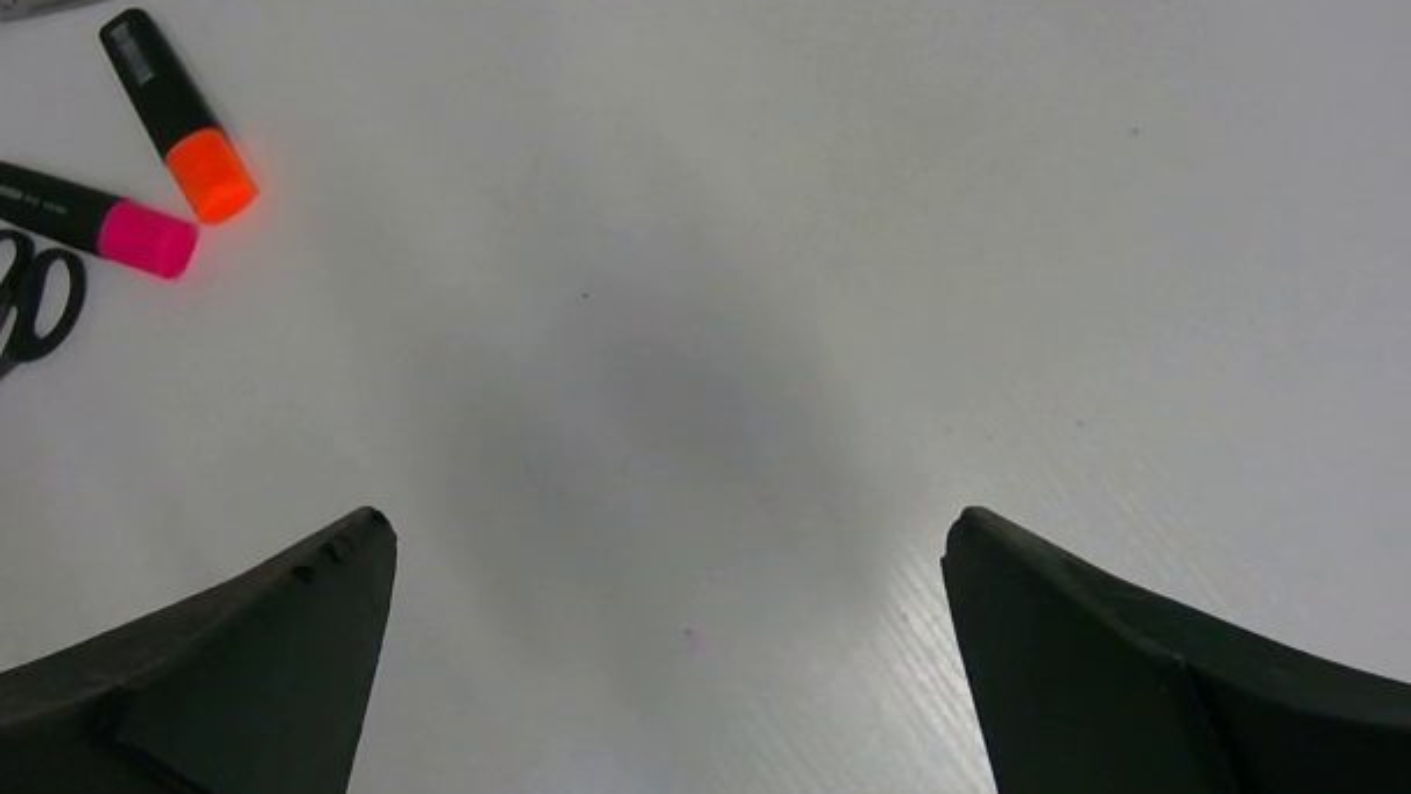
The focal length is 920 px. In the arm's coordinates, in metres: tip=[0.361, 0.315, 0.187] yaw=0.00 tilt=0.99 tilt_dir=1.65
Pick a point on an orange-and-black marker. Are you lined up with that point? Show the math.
Orange-and-black marker: pixel (191, 142)
Spot straight below the gripper: (740, 524)
Error right in the image: about -0.222 m
Error up in the image: about 0.158 m
Image right, in the arm's axes = (cos(yaw), sin(yaw)) = (cos(0.00), sin(0.00)) = (1.000, 0.000)
Image up, in the arm's axes = (-sin(yaw), cos(yaw)) = (0.000, 1.000)
Move = error right * image right + error up * image up = -0.222 * (1.000, 0.000) + 0.158 * (0.000, 1.000) = (-0.222, 0.158) m
New position = tip + move = (0.361, 0.315) + (-0.222, 0.158) = (0.139, 0.473) m
Length of the move = sqrt((-0.222)^2 + 0.158^2) = 0.272 m
Lined up (within 0.02 m)? 0.272 >= 0.02, so no
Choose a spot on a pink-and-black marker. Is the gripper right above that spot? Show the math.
Pink-and-black marker: pixel (89, 219)
Spot straight below the gripper: (740, 524)
Error right in the image: about -0.266 m
Error up in the image: about 0.128 m
Image right, in the arm's axes = (cos(yaw), sin(yaw)) = (cos(0.00), sin(0.00)) = (1.000, 0.000)
Image up, in the arm's axes = (-sin(yaw), cos(yaw)) = (0.000, 1.000)
Move = error right * image right + error up * image up = -0.266 * (1.000, 0.000) + 0.128 * (0.000, 1.000) = (-0.266, 0.128) m
New position = tip + move = (0.361, 0.315) + (-0.266, 0.128) = (0.095, 0.443) m
Length of the move = sqrt((-0.266)^2 + 0.128^2) = 0.295 m
Lined up (within 0.02 m)? 0.295 >= 0.02, so no
